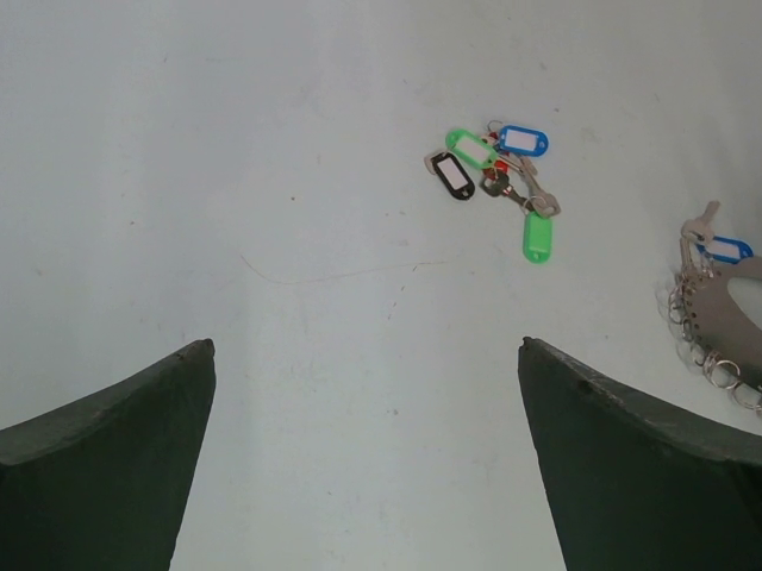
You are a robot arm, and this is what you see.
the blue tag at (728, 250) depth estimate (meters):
0.442
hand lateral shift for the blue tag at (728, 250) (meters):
right: 0.311
